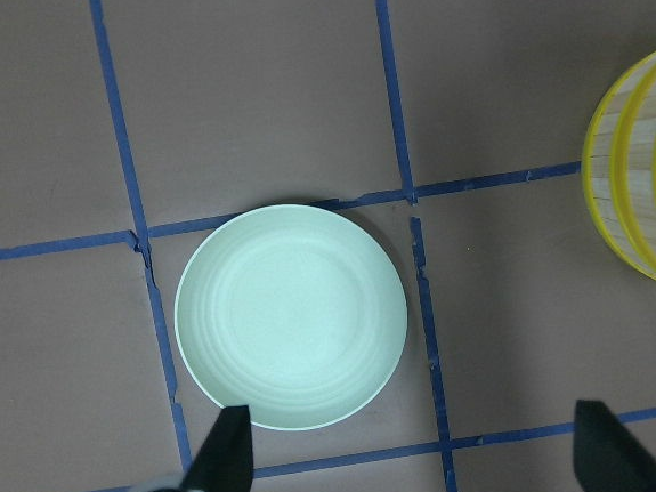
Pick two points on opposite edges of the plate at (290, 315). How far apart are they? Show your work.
Actual size ≈ 20.5 cm
Edges: (189, 262), (393, 370)
Apparent size = √((393 - 189)² + (370 - 262)²) = 231 px
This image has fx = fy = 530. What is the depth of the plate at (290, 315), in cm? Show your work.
Distance = focal length × actual size / apparent size = 530 × 20.5 / 231 = 47.0 cm
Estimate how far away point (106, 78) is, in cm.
46.6
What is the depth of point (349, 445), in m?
0.505
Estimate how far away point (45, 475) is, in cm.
50.5
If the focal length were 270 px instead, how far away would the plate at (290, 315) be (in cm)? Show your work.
Distance = focal length × actual size / apparent size = 270 × 20.5 / 231 = 24.0 cm
